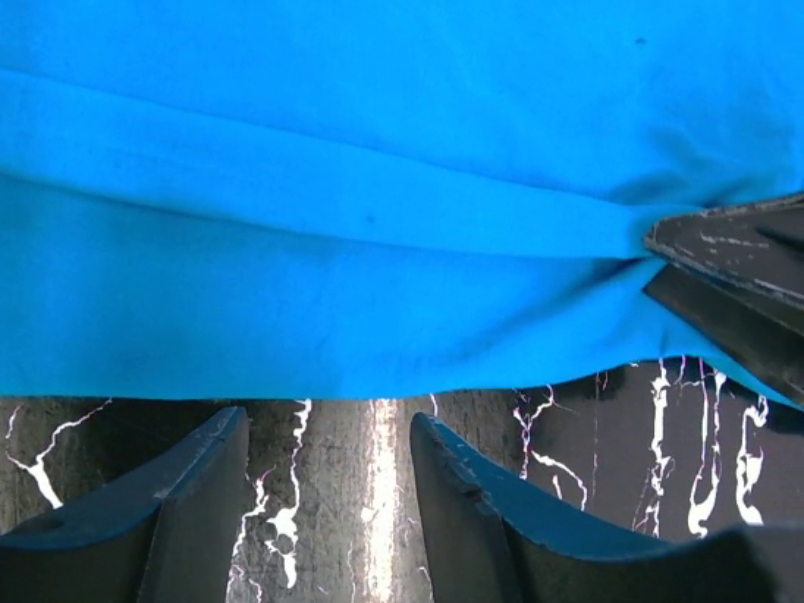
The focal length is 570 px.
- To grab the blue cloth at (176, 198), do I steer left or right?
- left
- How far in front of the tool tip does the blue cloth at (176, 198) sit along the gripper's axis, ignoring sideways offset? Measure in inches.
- approximately 2.3 inches
